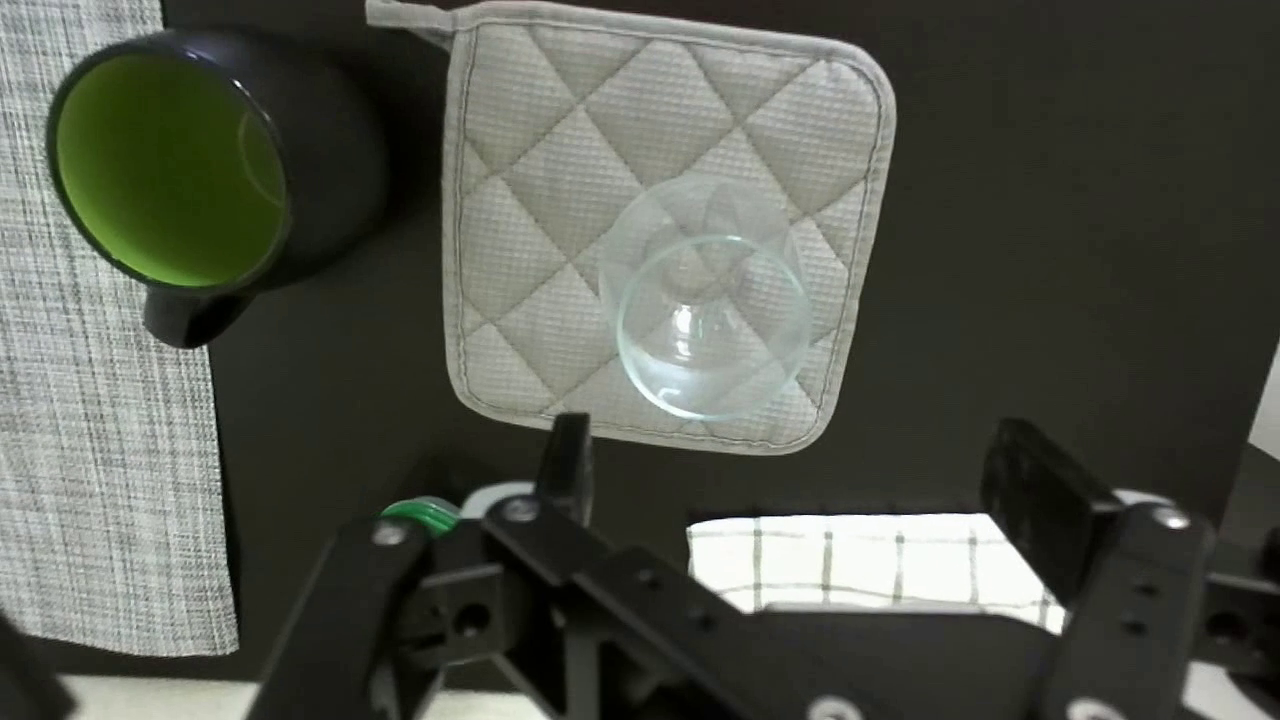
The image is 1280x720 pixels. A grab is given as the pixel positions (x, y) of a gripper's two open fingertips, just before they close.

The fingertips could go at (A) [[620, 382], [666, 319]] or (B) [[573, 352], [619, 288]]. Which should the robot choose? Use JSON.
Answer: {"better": "A", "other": "misses"}

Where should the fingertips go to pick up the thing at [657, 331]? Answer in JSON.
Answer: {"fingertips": [[614, 398], [660, 287]]}

